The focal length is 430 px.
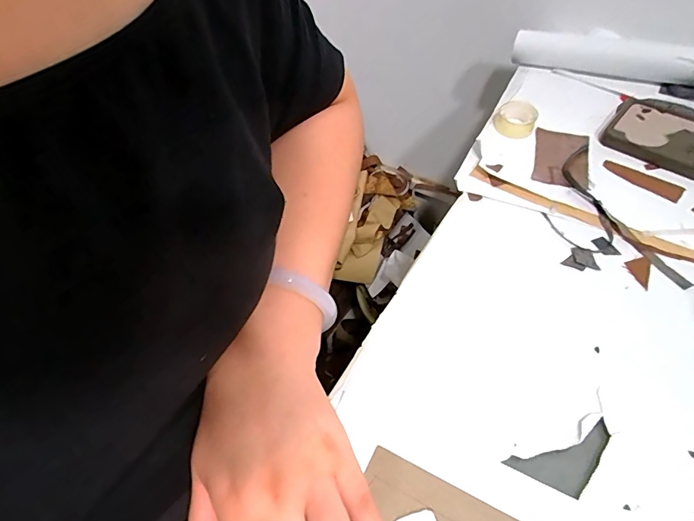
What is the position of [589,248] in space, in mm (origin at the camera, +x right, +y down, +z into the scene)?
(208, -11, 369)

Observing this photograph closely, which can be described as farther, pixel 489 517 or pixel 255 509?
pixel 489 517

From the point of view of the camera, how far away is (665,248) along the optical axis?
0.362 metres

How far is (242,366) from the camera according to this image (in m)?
0.261

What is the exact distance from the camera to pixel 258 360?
0.261m

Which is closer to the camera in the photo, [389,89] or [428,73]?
[428,73]

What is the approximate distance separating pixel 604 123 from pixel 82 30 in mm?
520

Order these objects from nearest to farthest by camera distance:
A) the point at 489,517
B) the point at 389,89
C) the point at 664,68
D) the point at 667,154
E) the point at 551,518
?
1. the point at 489,517
2. the point at 551,518
3. the point at 667,154
4. the point at 664,68
5. the point at 389,89

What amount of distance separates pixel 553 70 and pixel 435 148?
13.02 inches

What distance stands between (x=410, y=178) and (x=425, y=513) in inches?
28.98

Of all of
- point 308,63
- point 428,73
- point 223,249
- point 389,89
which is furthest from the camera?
point 389,89

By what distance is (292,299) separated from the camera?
28.1cm

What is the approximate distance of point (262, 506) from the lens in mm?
225

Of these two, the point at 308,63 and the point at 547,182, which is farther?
the point at 547,182

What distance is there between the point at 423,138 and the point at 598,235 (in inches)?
21.31

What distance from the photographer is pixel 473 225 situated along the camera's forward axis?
40.6cm

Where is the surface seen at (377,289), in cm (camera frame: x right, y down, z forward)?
(6.1, 5.8, 84.9)

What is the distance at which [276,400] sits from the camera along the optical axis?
0.252 meters

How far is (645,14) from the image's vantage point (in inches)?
18.61

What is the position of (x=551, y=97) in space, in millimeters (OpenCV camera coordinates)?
(261, -208, 548)

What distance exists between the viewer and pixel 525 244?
1.264 ft

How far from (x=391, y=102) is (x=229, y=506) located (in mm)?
835

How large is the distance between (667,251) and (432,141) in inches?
21.41
